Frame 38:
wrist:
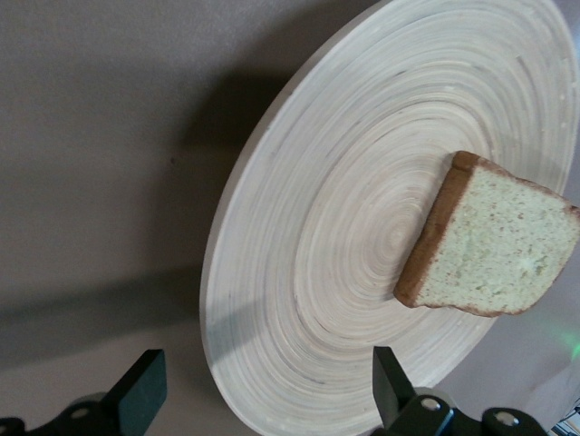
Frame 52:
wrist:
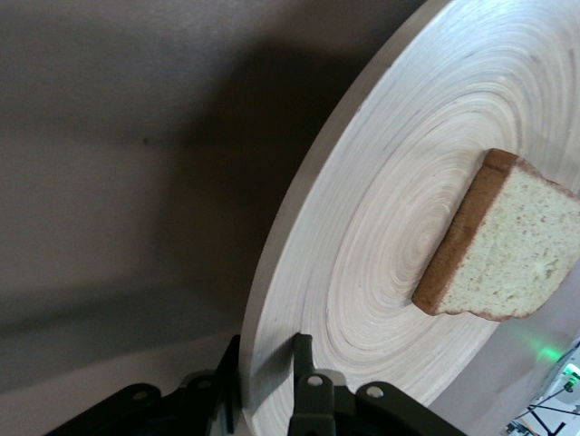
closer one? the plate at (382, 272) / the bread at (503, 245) the plate
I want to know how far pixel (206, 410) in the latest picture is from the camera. approx. 9.8 cm
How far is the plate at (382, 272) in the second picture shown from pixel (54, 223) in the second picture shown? approx. 14.9 cm
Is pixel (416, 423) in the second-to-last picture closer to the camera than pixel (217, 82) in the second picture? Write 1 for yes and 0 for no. 1
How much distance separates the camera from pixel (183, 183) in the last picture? approx. 13.0 cm
